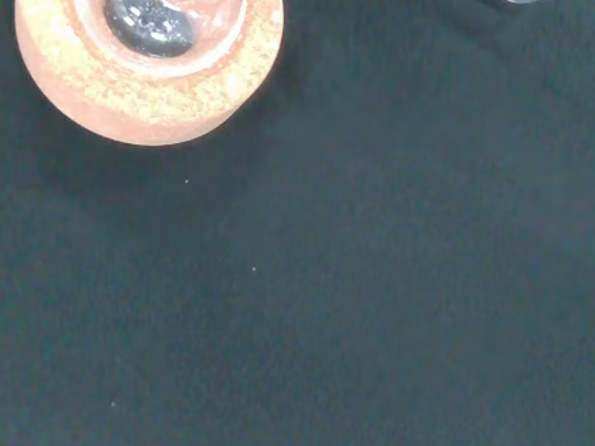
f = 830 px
> How far are the surface at (60, 266) and the surface at (36, 37) from each other?
Roughly 6.9 cm.
> Can you tell how far the surface at (36, 37) is from the camera?
Roughly 24.1 cm.
> What's the distance from my viewpoint to the surface at (60, 266)?
Roughly 26.1 cm.
